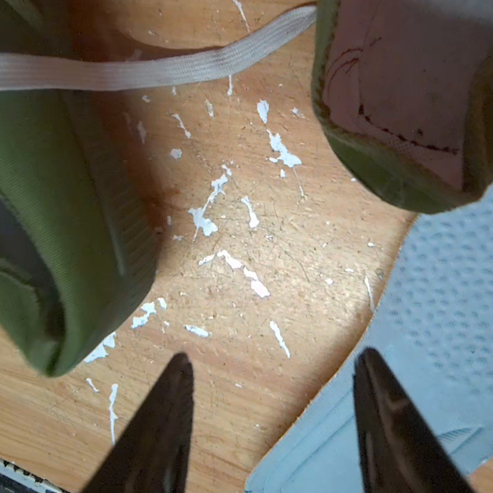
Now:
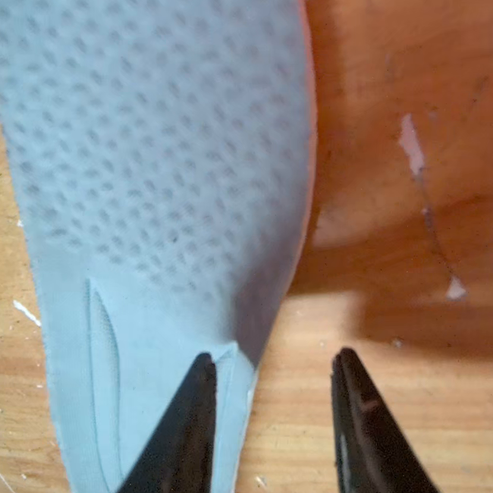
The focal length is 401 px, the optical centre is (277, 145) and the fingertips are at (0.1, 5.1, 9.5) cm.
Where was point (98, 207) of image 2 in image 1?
[429, 311]
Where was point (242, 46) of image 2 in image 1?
out of view
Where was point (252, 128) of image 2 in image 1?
out of view
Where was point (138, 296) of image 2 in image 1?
[418, 370]
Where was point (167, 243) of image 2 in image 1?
[463, 350]
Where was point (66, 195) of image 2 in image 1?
[414, 295]
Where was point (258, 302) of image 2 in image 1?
out of view
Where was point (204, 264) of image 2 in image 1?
[485, 373]
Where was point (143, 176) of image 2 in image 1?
[473, 309]
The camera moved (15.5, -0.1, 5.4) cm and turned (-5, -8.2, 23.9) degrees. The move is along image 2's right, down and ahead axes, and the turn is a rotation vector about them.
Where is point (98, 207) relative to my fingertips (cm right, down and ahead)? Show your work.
Match in image 1: (429, 311)
Lens distortion: small
Without the rotation = (429, 311) rotated by (5, 8.2, -23.9) degrees = (544, 193)
Shift in x = 544 - 98 = 446 px
Pixels from centre = 544 - 277 = 267 px
Depth = (focal length · move right - pixels from centre · move ahead) / shift = (401 · 15.5 - 267 · 5.4) / 446 = (6215.5 - 1441.8) / 446 = 4773.7 / 446 = 10.7 cm
Right of the camera = (x - centre x) · depth / focal length = (98 - 277) · 10.7 / 401 = -4.8 cm
Down from the camera = (y - centre y) · depth / focal length = (207 - 145) · 10.7 / 401 = 1.7 cm
Offset = (right, down, depth) - fingertips = (-4.8, 1.7, 10.7) - (0.1, 5.1, 9.5) = (-4.9, -3.4, 1.2) cm
Between the fingers? no
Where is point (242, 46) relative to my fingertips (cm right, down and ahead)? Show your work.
Match in image 1: out of view, so can't triangulate
Depth by eye ≈ 8.0 cm
Right of the camera = (x - centre x) · depth / focal length = (242 - 277) · 8.0 / 401 = -0.7 cm
Down from the camera = (y - centre y) · depth / focal length = (46 - 145) · 8.0 / 401 = -2.0 cm
Offset = (right, down, depth) - fingertips = (-0.7, -2.0, 8.0) - (0.1, 5.1, 9.5) = (-0.8, -7.1, -1.5) cm
Between the fingers? no
